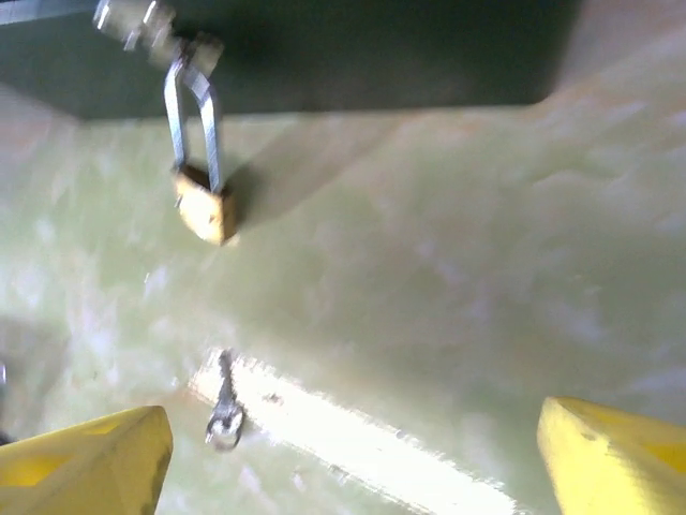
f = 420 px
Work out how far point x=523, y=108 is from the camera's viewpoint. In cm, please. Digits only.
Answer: 16
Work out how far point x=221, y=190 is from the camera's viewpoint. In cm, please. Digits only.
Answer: 17
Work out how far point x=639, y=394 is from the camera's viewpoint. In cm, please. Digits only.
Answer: 14
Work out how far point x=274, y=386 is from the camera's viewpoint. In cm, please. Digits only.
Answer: 18
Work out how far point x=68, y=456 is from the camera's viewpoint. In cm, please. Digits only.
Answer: 7
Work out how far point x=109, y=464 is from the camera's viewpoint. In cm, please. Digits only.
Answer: 7
